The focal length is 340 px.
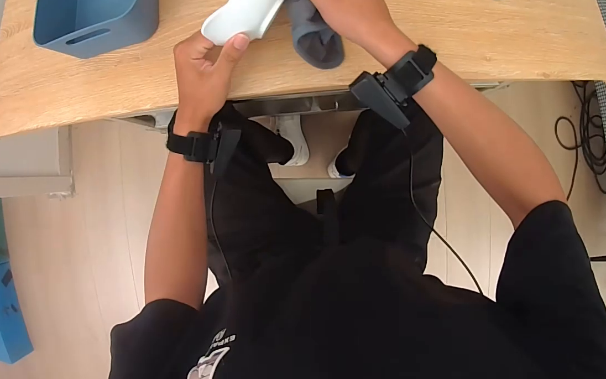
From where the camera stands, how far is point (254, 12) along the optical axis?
30.2cm

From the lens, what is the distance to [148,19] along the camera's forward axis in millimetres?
389

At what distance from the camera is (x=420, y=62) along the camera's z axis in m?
0.288

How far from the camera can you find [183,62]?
340mm

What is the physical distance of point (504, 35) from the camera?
16.38 inches

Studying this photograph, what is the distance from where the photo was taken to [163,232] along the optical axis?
1.234ft

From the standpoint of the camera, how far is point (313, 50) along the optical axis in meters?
0.375

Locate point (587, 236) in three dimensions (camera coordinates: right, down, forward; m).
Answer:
(1.405, 0.275, 1.235)

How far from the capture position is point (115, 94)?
16.32 inches

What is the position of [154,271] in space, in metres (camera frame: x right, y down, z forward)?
(-0.177, 0.103, 0.376)

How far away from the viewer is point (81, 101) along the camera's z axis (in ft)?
1.356
